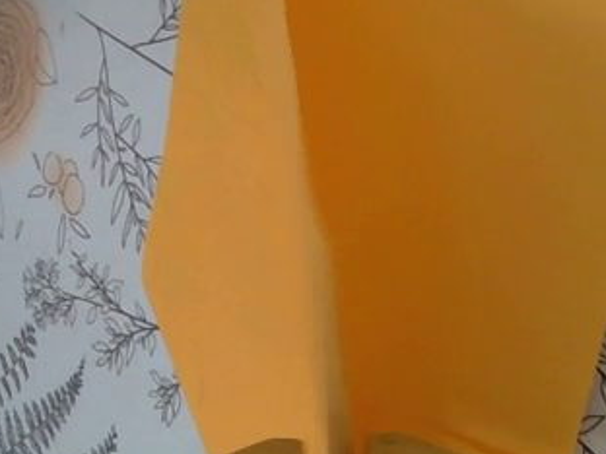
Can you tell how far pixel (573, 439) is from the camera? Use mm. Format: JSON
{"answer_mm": 109}
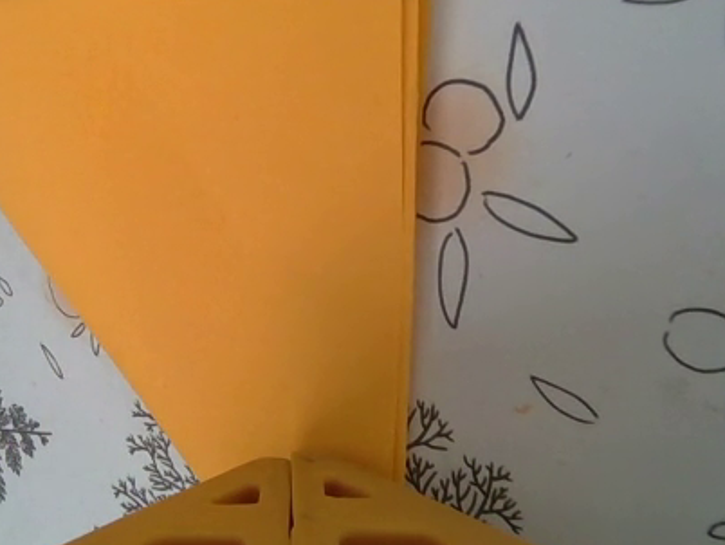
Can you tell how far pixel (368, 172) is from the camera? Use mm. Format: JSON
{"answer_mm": 82}
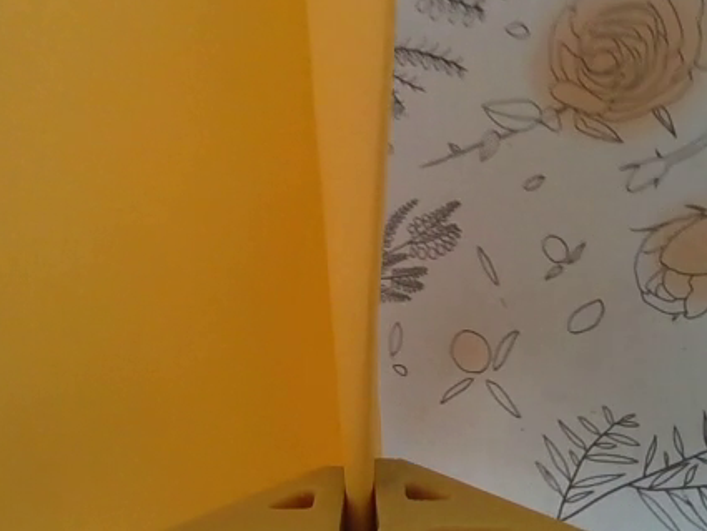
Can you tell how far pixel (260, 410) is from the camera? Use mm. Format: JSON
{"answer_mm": 134}
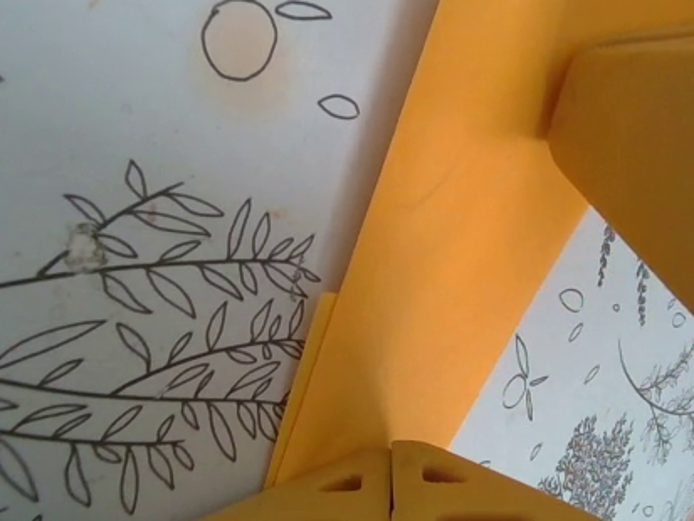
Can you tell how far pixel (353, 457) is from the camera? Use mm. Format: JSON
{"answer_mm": 87}
